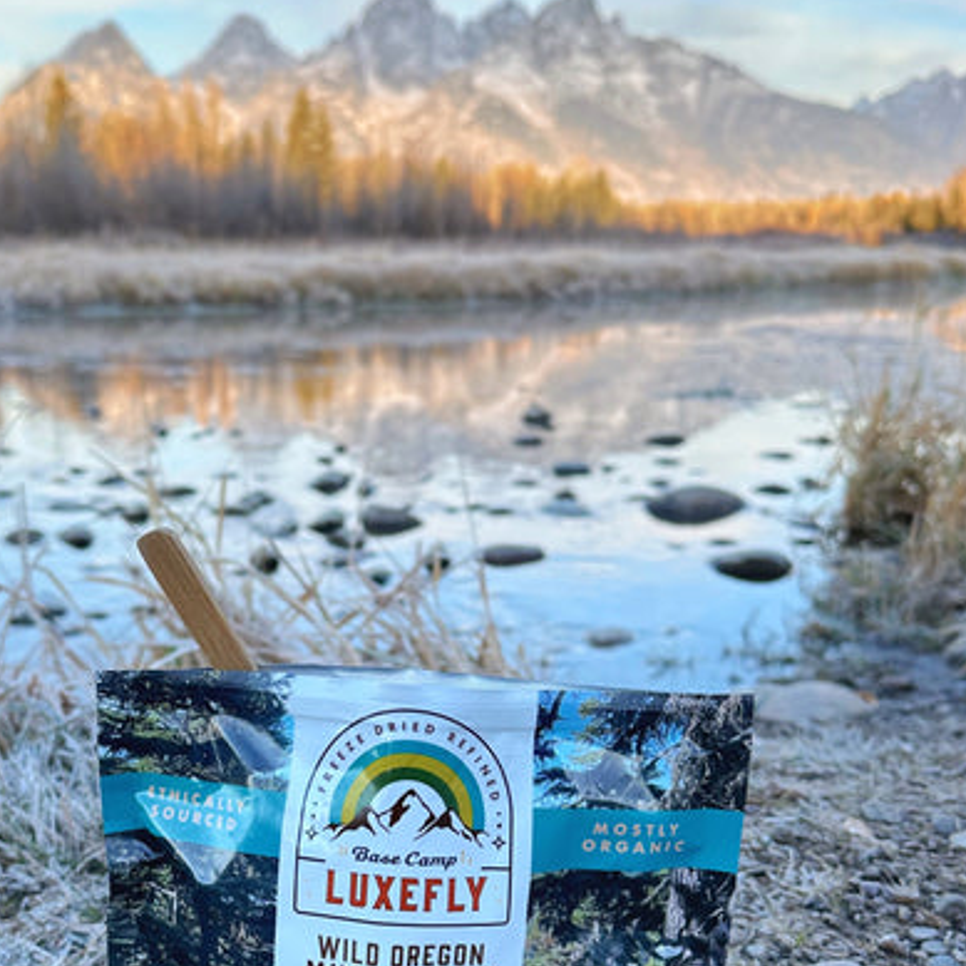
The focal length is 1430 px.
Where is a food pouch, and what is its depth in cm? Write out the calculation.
Location: (420, 887)
Edges: (108, 857), (728, 922)
Size in the image = √((728 − 108)² + (922 − 857)²) = 623 px
Actual size ≈ 20.1 cm
Depth = focal length × actual size / size in the image = 1430 × 20.1 / 623 = 46.1 cm
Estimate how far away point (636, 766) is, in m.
0.456
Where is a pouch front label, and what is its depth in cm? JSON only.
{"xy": [403, 907], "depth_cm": 45.4}
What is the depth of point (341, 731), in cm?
45.5
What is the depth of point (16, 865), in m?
0.652
